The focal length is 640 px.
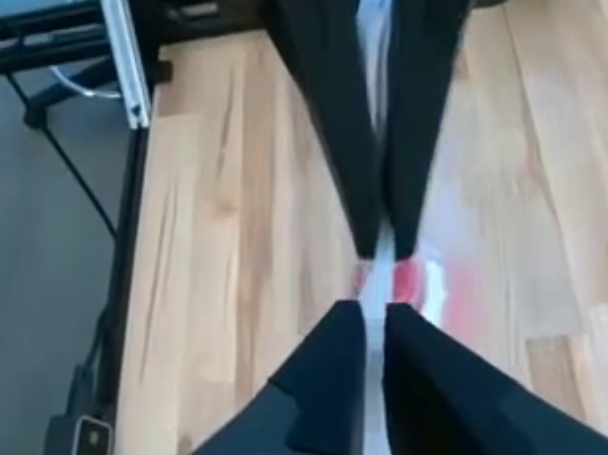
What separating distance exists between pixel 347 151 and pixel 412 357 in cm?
4.8

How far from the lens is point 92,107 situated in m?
1.749

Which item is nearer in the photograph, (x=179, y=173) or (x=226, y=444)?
(x=226, y=444)

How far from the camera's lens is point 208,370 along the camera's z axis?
510 mm

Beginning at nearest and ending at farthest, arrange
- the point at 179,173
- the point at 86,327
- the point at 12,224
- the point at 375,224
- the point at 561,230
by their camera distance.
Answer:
1. the point at 375,224
2. the point at 561,230
3. the point at 179,173
4. the point at 86,327
5. the point at 12,224

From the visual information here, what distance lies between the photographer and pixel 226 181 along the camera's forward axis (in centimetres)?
59.5

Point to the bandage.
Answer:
(412, 279)

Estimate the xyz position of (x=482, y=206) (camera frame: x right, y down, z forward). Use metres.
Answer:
(0.147, -0.017, 0.528)

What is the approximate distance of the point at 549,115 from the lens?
1.823 ft

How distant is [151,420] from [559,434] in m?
0.478

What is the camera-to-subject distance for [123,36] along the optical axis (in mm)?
630

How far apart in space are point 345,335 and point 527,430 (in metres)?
0.031

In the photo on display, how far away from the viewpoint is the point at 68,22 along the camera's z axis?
0.728 m

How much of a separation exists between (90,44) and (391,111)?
0.658 meters

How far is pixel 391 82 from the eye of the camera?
4.80 inches

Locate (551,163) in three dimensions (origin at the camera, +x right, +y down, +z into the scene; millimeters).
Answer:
(208, -54, 533)

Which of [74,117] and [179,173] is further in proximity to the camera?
[74,117]

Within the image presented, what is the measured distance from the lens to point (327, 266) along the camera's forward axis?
532 mm
